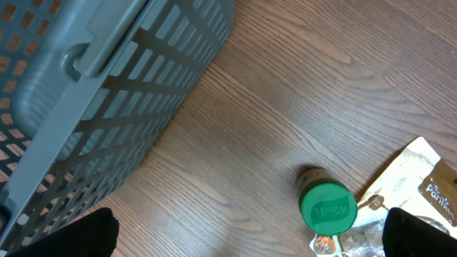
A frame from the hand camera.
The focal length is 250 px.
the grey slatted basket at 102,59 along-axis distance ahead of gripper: 7.0 cm
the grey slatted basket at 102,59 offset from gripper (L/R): Left by 7.4 cm
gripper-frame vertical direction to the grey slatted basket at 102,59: Up
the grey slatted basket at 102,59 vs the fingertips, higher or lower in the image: Higher
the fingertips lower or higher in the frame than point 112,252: Higher
